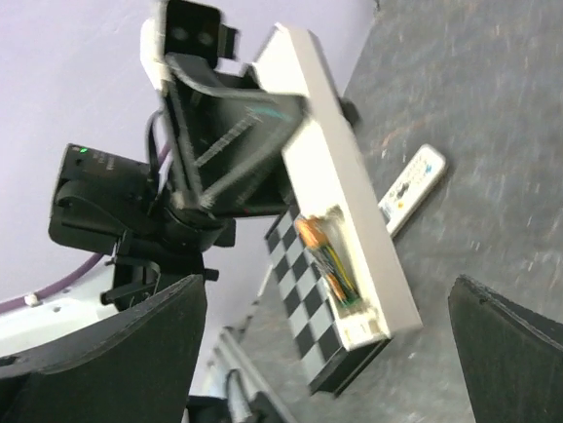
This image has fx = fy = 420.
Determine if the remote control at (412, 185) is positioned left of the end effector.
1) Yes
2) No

2)

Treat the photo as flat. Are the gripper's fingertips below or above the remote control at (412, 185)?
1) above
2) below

2)

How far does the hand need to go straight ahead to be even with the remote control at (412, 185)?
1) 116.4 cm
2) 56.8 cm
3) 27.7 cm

3)

